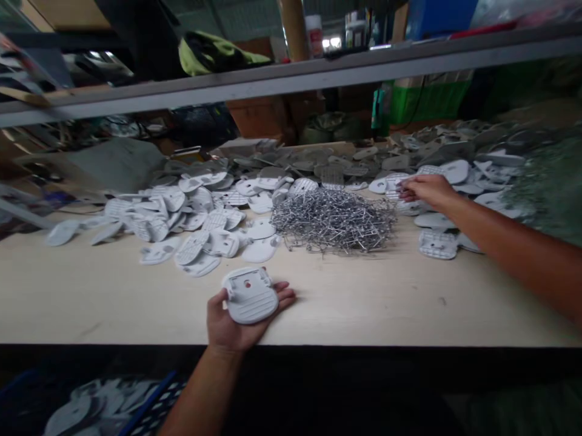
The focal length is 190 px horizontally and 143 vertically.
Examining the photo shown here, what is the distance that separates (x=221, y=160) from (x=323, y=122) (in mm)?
1929

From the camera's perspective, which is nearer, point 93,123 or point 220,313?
point 220,313

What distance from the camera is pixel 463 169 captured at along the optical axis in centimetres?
49.5

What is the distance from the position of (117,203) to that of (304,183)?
0.655 m

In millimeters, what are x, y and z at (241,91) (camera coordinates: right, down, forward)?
(-87, -308, 371)

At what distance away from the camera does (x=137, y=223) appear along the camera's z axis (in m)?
0.665

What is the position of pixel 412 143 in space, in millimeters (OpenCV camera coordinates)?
(579, -474, 845)

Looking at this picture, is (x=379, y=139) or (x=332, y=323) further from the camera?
(x=379, y=139)

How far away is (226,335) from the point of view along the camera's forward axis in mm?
326

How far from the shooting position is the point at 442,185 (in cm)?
34.6

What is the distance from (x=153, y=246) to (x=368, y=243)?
626 mm

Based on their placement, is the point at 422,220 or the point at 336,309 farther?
the point at 422,220

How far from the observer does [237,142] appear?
3.608ft

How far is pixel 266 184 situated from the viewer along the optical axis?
66.4 centimetres

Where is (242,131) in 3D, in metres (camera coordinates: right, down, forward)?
(-0.597, -1.476, 2.601)

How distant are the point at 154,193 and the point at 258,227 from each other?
1.315ft

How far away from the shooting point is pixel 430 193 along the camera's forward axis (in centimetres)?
34.4

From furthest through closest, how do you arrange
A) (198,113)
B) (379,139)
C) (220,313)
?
1. (198,113)
2. (379,139)
3. (220,313)

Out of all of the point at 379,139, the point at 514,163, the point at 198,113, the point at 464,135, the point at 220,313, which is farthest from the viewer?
the point at 198,113

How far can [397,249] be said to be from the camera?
17.15 inches

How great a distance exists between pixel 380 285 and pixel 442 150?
0.655 m

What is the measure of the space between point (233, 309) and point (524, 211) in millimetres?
672

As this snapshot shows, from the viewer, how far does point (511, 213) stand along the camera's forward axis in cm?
38.4
